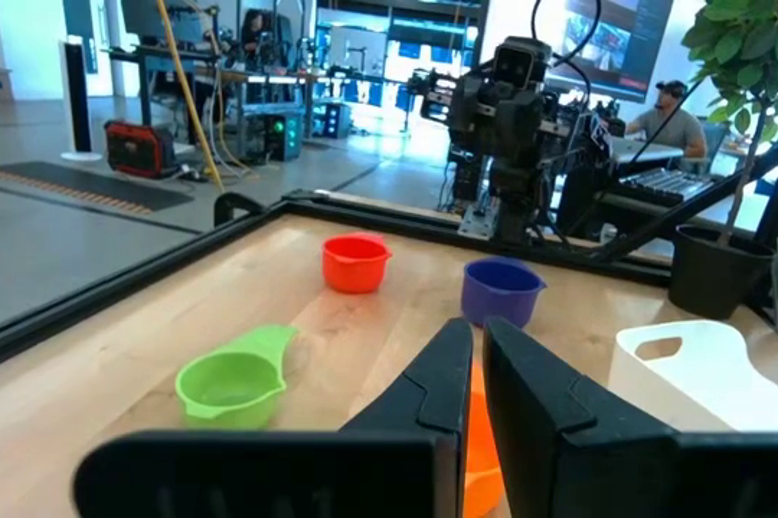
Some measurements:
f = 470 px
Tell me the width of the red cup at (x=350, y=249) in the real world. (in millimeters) 68 millimeters, roughly.
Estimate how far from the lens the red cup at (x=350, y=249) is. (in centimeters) Its depth is about 56.0 centimeters.
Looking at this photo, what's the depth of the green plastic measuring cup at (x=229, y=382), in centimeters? About 33.6 centimeters.
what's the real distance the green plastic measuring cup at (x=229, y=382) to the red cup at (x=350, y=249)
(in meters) I'd say 0.252 meters.
